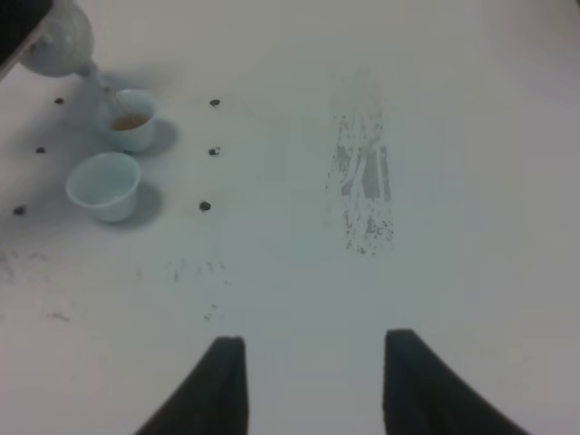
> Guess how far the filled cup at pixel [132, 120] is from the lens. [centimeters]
I'd say 50.5cm.
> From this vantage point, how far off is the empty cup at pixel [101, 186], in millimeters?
469mm from the camera.
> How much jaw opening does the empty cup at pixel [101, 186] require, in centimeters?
My estimate is 5.7cm.
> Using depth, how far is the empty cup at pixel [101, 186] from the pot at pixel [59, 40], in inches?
That's roughly 5.1in.
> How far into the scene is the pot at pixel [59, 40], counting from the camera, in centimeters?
Approximately 47.0cm.
